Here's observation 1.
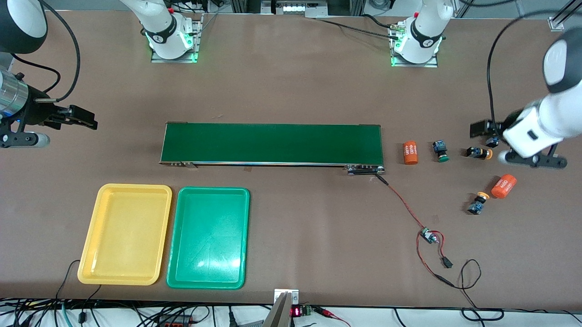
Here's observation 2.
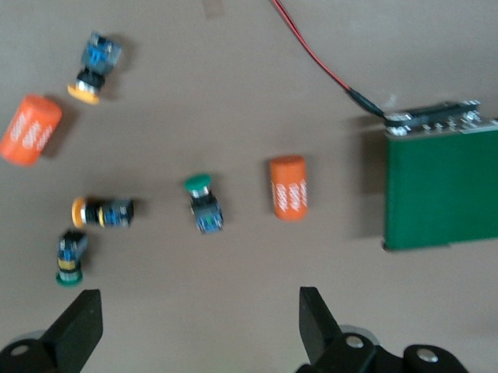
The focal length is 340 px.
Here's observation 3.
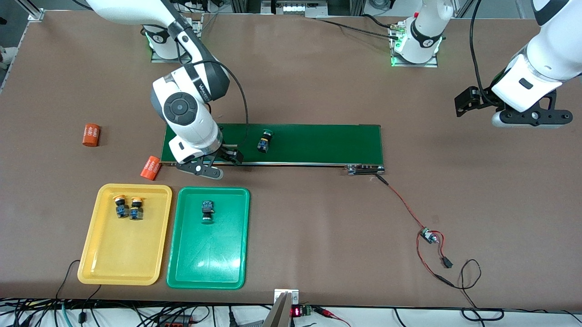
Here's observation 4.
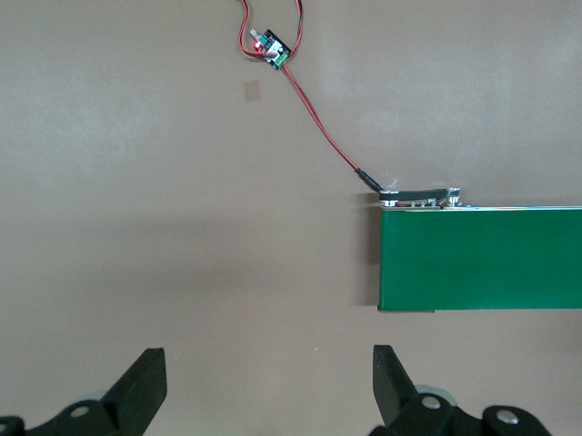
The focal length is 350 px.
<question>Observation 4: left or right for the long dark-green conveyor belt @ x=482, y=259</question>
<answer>right</answer>
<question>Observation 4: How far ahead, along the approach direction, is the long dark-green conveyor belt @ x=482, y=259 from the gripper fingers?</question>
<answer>33.5 cm</answer>
